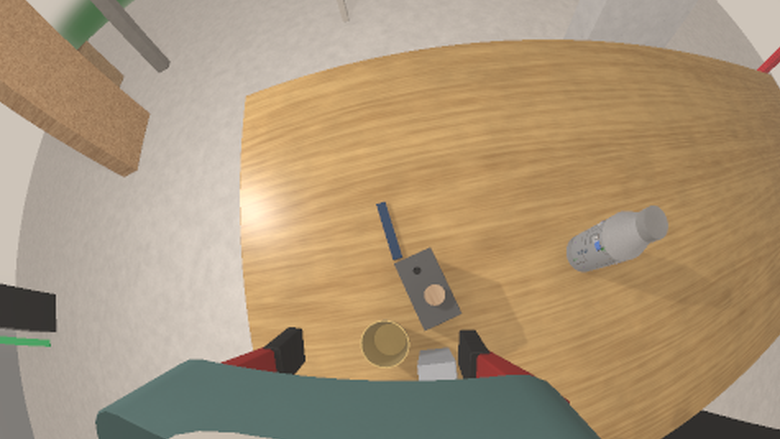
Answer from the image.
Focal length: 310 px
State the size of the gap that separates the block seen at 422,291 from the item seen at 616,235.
6.0in

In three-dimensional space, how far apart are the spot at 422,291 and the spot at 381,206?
5.1in

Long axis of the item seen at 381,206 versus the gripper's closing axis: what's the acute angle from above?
73 degrees

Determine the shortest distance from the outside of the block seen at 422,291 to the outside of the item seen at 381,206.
0.5in

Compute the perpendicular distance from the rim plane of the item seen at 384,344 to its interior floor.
1.8in

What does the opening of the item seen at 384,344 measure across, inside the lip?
1.8in

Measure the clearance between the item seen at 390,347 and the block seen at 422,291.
0.7in

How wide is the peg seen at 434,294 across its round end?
0.8in

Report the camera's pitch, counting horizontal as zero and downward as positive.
72 degrees

